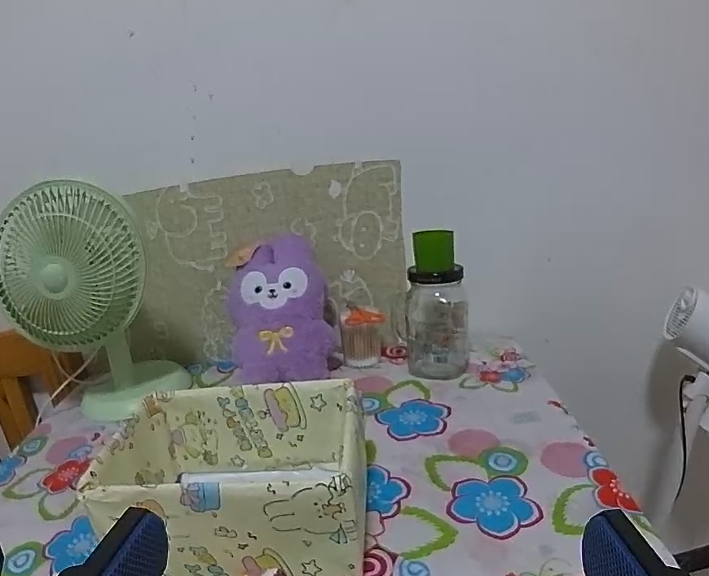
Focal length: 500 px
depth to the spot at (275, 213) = 29.0 inches
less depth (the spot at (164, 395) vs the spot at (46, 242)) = The spot at (164, 395)
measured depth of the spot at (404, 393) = 24.0 inches
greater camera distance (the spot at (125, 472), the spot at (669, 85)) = The spot at (669, 85)
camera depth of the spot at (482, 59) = 26.7 inches
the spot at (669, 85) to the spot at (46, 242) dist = 36.9 inches
